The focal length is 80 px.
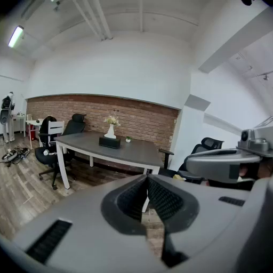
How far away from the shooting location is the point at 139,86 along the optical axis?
1195 mm

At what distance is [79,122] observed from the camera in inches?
51.66

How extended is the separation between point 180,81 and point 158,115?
72.8 cm

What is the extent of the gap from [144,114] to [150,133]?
0.36 m

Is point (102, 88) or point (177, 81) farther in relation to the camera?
point (102, 88)

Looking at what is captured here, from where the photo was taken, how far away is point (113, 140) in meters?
0.82

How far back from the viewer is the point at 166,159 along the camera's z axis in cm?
115.7

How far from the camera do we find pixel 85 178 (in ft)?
4.07

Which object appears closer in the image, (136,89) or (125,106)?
(136,89)

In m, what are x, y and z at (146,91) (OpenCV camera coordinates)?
(0.148, -0.743, 1.196)

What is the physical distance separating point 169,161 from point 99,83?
1868 millimetres

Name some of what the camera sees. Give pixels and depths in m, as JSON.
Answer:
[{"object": "box", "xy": [109, 141], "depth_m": 0.824}]

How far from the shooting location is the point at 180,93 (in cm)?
113.4

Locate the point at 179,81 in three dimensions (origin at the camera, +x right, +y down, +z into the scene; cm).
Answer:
(72.1, -94.8, 109.7)

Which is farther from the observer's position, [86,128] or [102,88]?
[86,128]

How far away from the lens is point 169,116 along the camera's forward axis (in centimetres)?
135.2

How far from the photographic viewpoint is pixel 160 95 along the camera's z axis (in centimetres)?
118.1

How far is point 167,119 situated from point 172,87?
1.854 ft
